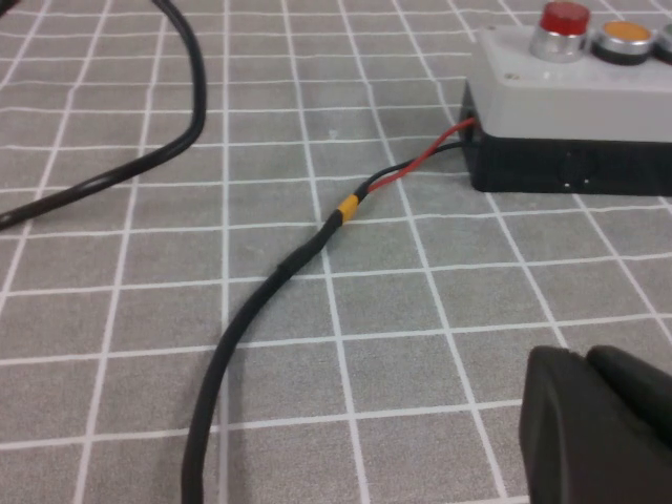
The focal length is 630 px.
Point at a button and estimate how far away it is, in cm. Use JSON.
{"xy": [564, 20], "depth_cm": 32.1}
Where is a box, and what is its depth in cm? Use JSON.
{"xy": [572, 101], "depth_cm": 32.2}
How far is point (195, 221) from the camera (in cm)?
33.5
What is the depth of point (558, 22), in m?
0.322
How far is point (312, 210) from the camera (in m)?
0.343
